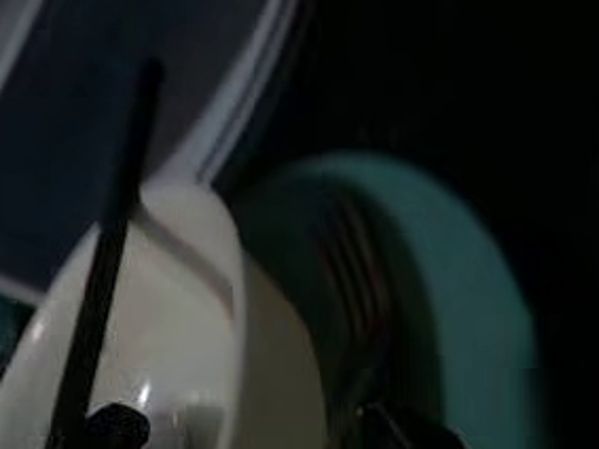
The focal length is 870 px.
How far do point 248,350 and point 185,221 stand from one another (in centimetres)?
6.2

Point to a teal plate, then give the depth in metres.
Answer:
(462,314), 0.180 metres

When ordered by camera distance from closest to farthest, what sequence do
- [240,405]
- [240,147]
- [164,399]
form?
[240,405] < [164,399] < [240,147]

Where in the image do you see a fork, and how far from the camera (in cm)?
(346, 295), 20.4 cm

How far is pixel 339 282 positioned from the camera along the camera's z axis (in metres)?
0.207

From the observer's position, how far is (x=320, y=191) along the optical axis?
0.764 feet

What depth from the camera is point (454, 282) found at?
18.6 cm

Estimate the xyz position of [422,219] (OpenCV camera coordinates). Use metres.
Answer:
(0.027, -0.001, 0.202)

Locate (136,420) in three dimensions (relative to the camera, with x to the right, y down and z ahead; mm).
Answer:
(-20, 24, 102)

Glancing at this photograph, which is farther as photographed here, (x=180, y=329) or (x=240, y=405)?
(x=180, y=329)

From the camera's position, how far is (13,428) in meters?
0.243

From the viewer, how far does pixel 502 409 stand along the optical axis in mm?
160

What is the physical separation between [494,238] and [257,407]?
6.6 centimetres

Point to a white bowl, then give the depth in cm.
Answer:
[208,314], 21.1 cm

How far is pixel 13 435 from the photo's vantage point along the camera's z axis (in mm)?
243

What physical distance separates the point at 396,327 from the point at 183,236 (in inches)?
2.26

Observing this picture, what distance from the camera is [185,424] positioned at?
7.52 inches

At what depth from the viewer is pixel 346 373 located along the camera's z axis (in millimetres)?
190

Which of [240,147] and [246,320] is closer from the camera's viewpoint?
[246,320]
